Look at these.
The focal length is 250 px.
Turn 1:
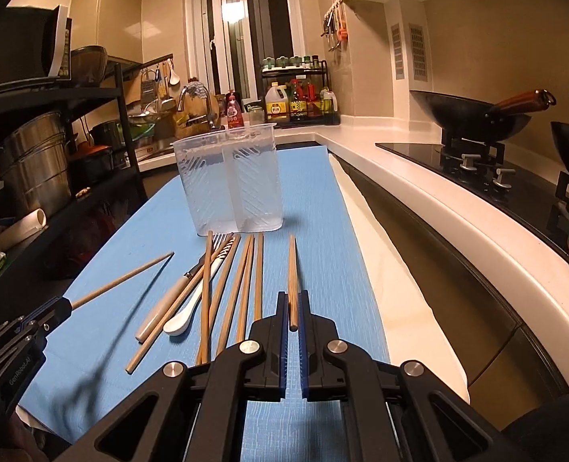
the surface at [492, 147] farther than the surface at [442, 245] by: 15.6 cm.
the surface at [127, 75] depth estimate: 117.7 cm.
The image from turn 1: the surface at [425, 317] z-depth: 19.1 cm.
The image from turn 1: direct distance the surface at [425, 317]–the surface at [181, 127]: 154.6 cm.
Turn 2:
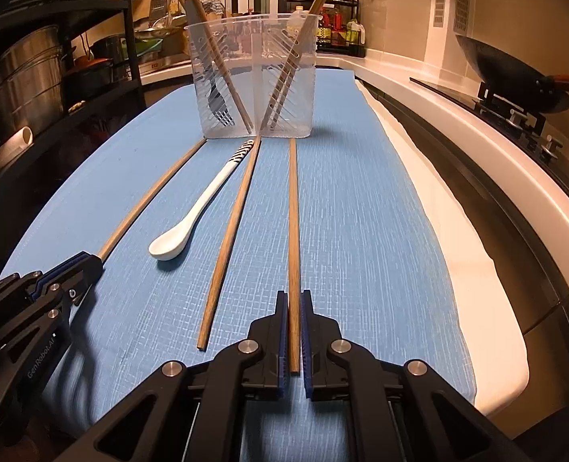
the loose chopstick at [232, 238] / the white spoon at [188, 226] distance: 3.3 cm.
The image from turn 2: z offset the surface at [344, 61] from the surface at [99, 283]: 57.6 cm.
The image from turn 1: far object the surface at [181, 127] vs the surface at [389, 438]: The surface at [181, 127].
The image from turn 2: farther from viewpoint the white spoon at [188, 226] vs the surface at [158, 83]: The surface at [158, 83].
